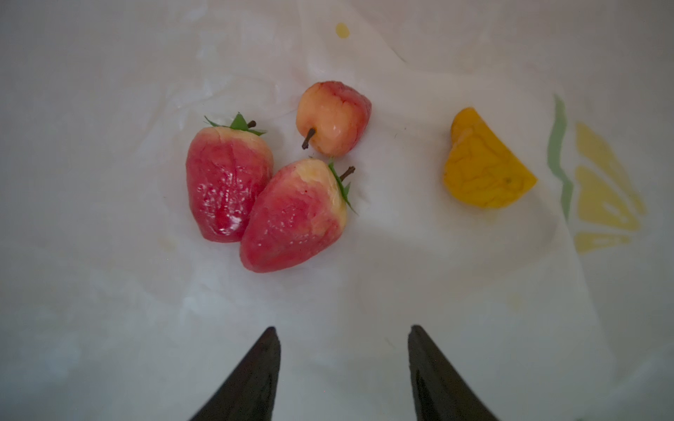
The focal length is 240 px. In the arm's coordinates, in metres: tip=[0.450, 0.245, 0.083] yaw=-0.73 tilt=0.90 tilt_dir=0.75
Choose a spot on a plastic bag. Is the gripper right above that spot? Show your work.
Plastic bag: pixel (109, 292)
Where the gripper would land: (330, 331)
Offset right in the picture ≈ -0.146 m
Offset up in the picture ≈ 0.024 m
Picture right, in the arm's axes = (cos(yaw), sin(yaw)) = (cos(-0.73), sin(-0.73)) = (0.745, -0.667)
Picture up, in the arm's axes = (-sin(yaw), cos(yaw)) = (0.667, 0.745)
Move = offset right · picture right + offset up · picture up = -0.146 · (0.745, -0.667) + 0.024 · (0.667, 0.745) = (-0.093, 0.115) m
Target = tip + move = (0.450, 0.245) + (-0.093, 0.115) = (0.357, 0.360) m
Length of the move = √((-0.093)² + 0.115²) = 0.148 m
Lined up (within 0.02 m)? 0.148 ≥ 0.02, so no
